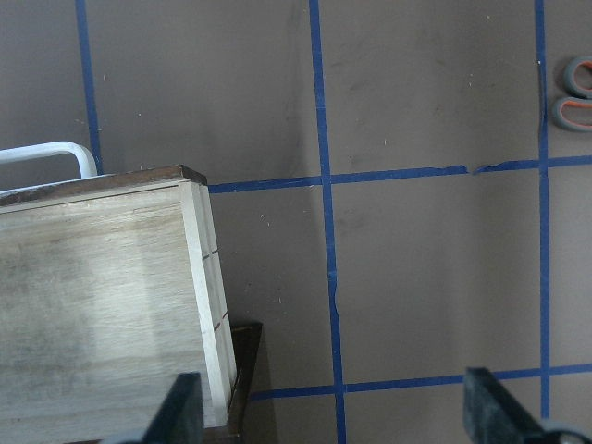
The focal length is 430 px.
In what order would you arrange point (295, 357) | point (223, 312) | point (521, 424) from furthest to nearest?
1. point (295, 357)
2. point (223, 312)
3. point (521, 424)

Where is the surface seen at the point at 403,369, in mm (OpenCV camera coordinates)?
(122, 166, 489)

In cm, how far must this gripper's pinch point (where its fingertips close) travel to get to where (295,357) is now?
33.9

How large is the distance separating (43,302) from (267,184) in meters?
0.235

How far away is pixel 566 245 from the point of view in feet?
1.560

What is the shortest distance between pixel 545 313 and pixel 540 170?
6.32 inches

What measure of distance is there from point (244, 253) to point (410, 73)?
0.262 metres

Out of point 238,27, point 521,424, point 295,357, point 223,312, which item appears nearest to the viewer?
point 521,424

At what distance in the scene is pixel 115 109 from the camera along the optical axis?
1.490ft

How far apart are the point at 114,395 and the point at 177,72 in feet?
1.038

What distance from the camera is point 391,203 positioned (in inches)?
18.42

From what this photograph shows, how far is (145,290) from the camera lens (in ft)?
1.154

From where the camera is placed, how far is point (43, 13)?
44.1 centimetres

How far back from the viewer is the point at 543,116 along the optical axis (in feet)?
1.507

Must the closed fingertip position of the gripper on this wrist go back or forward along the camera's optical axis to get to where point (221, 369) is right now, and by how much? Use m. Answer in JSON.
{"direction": "forward", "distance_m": 0.150}

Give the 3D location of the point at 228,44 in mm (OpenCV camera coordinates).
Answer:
(-71, -186, 447)

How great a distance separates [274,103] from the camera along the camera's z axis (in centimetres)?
45.5

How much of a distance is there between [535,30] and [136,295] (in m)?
0.473

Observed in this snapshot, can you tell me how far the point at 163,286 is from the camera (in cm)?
35.2

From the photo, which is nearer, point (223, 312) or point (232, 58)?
point (223, 312)

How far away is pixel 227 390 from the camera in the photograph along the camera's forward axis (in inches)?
12.39

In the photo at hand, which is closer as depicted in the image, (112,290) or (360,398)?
(112,290)

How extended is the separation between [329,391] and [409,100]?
0.335m

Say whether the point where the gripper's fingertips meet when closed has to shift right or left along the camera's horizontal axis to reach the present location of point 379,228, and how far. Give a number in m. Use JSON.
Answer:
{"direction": "right", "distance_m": 0.078}

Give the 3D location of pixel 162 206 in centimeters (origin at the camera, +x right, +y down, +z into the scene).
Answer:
(-10.4, -1.3, 33.1)

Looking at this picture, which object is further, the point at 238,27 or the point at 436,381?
the point at 436,381

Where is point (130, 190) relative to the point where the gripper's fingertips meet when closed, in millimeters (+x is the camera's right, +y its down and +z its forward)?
(-129, -81, 141)
